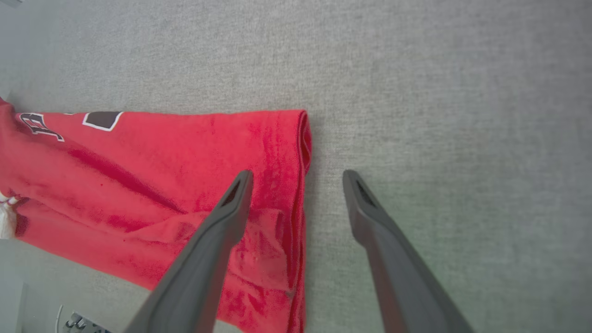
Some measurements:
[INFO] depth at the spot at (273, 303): 122 millimeters
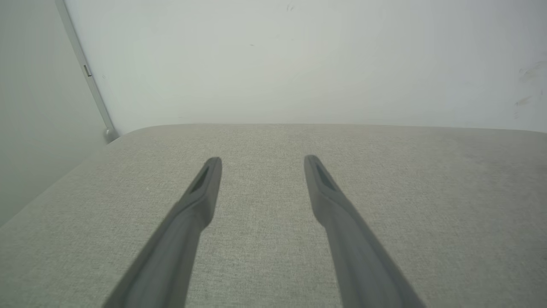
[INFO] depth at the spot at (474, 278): 189 millimeters
